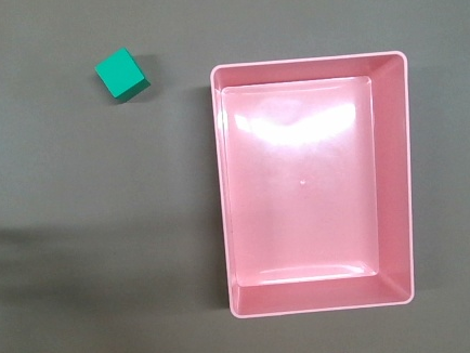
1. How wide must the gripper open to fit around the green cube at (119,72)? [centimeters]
About 4.9 cm
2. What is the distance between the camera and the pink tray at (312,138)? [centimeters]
About 61.1 cm
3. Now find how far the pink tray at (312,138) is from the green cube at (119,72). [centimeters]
About 28.3 cm
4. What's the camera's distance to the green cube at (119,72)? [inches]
About 21.8 in
